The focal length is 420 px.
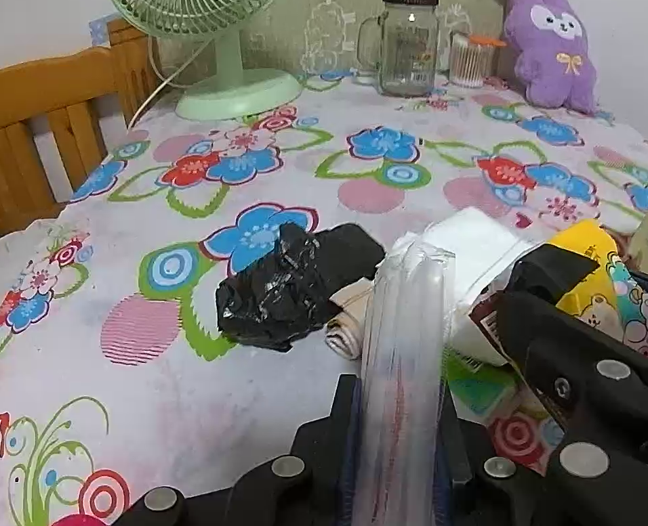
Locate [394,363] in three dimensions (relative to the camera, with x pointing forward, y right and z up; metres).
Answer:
(0.103, 0.018, -0.026)

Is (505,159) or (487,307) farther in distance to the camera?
(505,159)

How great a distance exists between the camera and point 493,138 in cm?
41.3

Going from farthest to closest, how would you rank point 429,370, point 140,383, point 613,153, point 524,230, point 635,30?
point 635,30, point 613,153, point 524,230, point 140,383, point 429,370

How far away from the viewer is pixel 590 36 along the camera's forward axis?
0.553 m

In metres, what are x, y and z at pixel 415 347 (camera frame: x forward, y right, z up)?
(0.104, 0.023, -0.022)

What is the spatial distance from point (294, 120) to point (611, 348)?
44.5 cm

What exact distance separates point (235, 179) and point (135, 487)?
26.9 centimetres

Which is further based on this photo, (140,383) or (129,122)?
(129,122)

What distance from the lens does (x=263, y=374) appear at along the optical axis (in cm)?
20.7

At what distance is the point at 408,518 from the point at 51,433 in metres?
0.200

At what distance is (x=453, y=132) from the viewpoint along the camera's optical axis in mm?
425

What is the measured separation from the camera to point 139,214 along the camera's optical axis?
330 mm

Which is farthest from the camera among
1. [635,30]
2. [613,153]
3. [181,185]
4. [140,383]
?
[635,30]

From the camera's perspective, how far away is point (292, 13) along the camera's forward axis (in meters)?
0.564

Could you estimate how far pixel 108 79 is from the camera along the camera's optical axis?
567 mm

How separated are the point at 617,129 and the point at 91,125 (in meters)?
0.838

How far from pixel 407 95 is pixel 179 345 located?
1.425 feet

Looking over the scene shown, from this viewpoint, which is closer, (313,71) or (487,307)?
(487,307)

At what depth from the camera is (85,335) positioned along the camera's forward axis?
0.232m

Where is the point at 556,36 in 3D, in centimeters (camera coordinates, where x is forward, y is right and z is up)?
(46.7, 32.0, 33.5)

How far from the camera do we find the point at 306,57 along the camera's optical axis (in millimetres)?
609

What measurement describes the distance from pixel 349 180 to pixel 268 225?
8.5 cm
